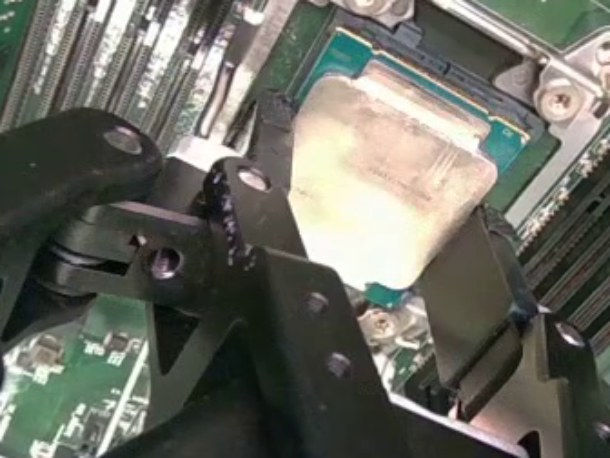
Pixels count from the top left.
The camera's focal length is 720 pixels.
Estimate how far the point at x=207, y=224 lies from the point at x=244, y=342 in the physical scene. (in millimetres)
roughly 28 millimetres
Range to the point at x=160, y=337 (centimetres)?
roughly 10.7 centimetres
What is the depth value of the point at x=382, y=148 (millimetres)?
roughly 143 millimetres
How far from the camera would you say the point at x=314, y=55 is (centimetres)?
roughly 14.5 centimetres
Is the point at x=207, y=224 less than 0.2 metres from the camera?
yes
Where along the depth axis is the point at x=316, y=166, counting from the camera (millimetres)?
roughly 145 millimetres
